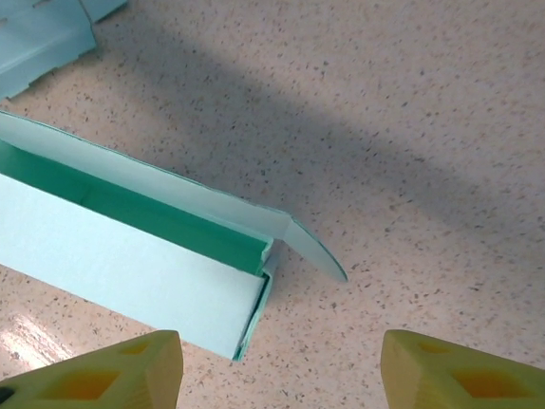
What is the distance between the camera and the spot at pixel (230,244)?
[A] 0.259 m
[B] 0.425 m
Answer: [A]
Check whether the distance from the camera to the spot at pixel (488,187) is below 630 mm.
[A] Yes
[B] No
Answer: [A]
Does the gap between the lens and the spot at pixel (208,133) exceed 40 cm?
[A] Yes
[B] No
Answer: [B]
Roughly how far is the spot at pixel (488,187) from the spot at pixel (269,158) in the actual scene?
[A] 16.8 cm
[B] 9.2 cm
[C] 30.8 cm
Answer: [A]
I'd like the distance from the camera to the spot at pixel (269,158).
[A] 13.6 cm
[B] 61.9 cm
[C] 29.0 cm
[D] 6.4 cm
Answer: [C]
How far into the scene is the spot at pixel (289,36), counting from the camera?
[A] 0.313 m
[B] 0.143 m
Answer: [A]
